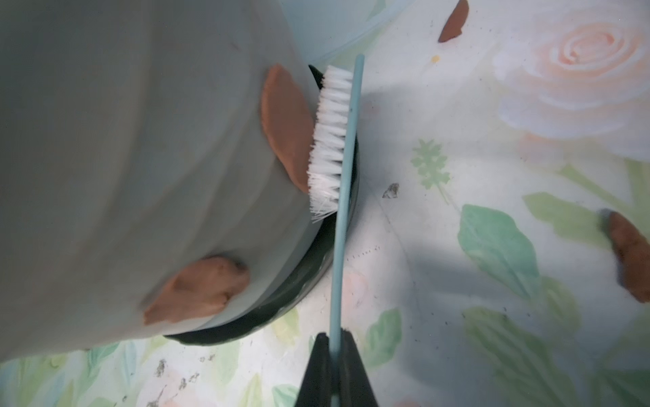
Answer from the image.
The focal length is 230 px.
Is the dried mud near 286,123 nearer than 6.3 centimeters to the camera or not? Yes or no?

No.

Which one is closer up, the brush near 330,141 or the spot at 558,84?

The brush near 330,141.

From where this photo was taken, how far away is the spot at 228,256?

9 centimeters.

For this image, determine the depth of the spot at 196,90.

6 centimeters.

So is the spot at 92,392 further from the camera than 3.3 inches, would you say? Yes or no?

Yes.

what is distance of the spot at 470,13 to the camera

18 centimeters.

